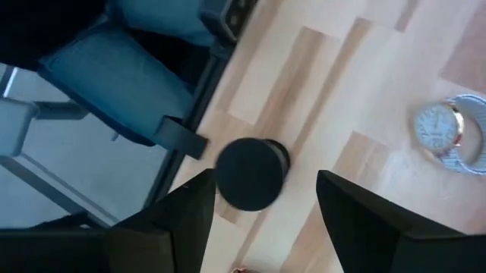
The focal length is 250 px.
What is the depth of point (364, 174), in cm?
22.8
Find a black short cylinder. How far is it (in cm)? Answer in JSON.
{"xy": [250, 174], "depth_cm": 14.9}
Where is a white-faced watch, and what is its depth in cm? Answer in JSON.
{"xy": [442, 127], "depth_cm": 19.0}
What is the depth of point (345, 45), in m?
0.233
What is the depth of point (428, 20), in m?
0.218
